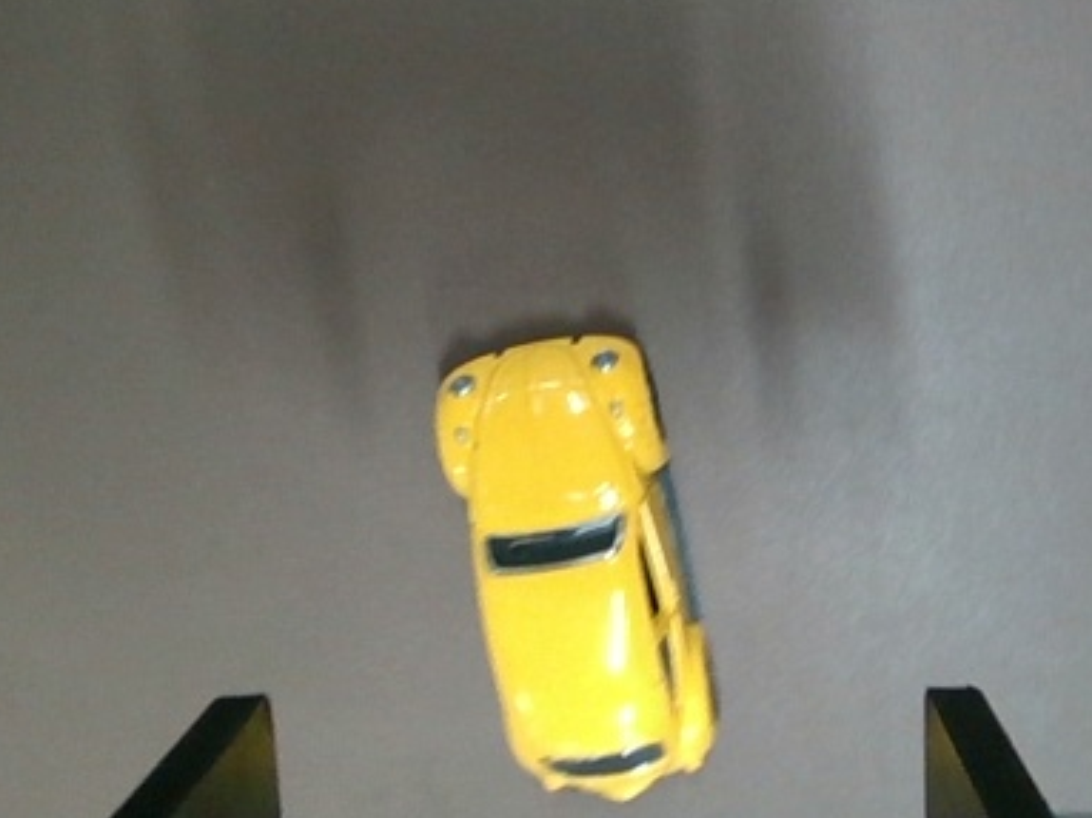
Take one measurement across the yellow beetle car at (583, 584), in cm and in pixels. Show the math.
True size ~ 9.9 cm
Edges: (527, 344), (634, 796)
Size in the image = sqrt((634 - 527)**2 + (796 - 344)**2) = 464 px
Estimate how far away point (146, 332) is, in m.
0.25
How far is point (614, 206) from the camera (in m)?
0.24
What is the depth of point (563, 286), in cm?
24.0
